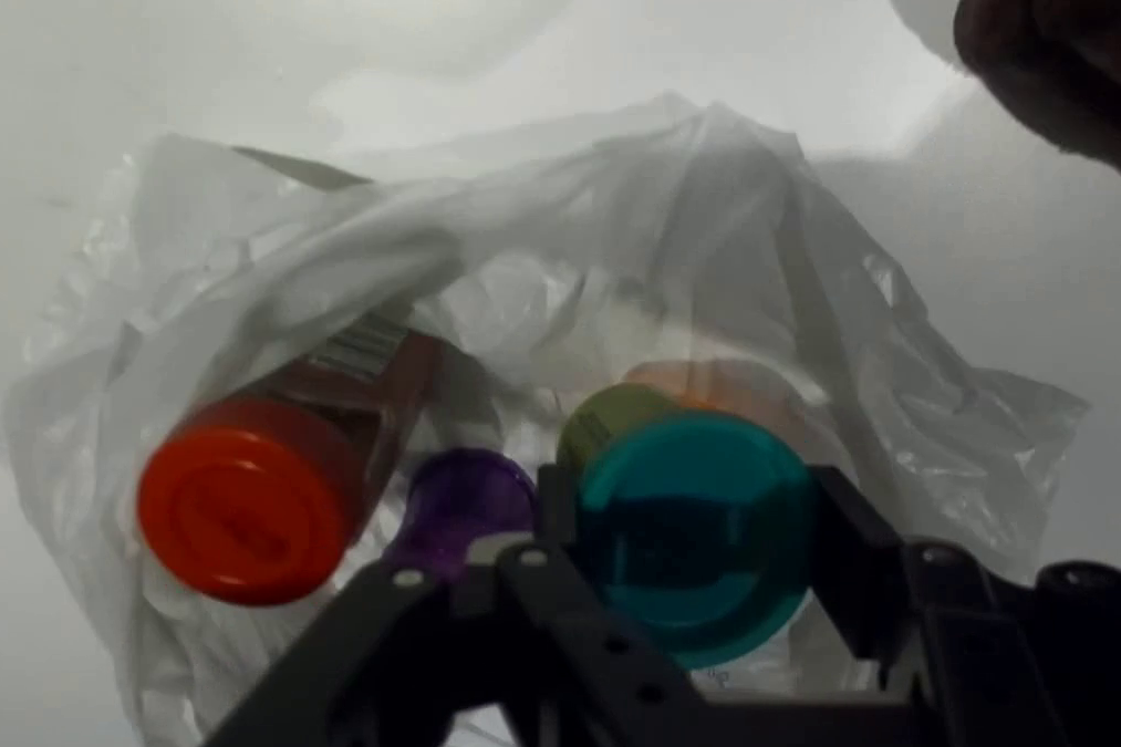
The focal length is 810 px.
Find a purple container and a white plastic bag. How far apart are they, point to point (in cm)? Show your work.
Purple container: pixel (473, 499), depth ≈ 25.1 cm
White plastic bag: pixel (664, 247), depth ≈ 22.7 cm
Offset in the image plane ≈ 9.2 cm
Depth offset = 25.1 − 22.7 = 2.4 cm
Total distance = √(offset in the image plane² + depth offset²) = √(9.2² + 2.4²) = 9.5 cm
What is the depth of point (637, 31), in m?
0.223
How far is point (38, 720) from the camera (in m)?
0.349
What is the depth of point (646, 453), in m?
0.148
